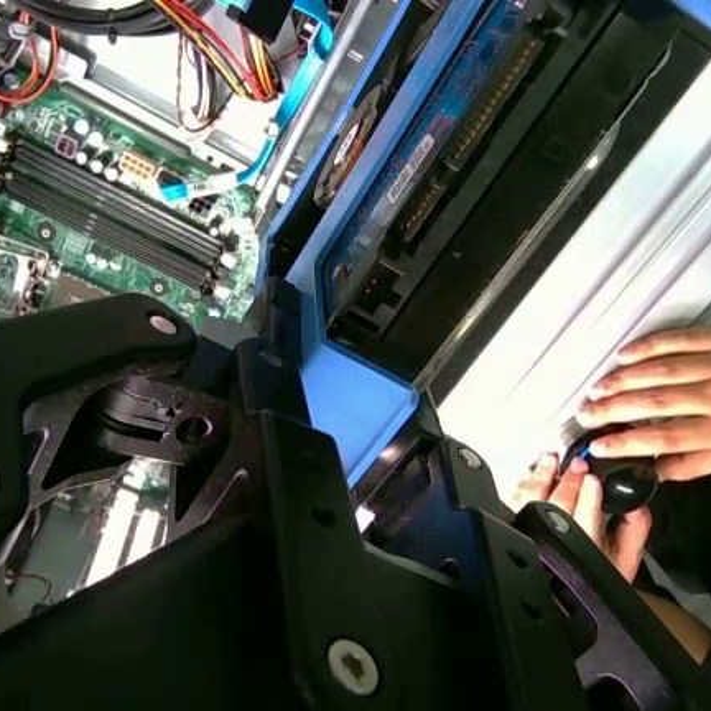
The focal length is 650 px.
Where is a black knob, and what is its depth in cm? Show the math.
Location: (629, 478)
Edge pixels: (580, 436), (647, 502)
Apparent size = √((647 − 580)² + (502 − 436)²) = 94 px
True size ≈ 6.3 cm
Depth = focal length × true size / apparent size = 650 × 6.3 / 94 = 43.6 cm
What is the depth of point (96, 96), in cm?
36.3
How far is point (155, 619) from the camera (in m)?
0.07
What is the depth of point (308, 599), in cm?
7.0
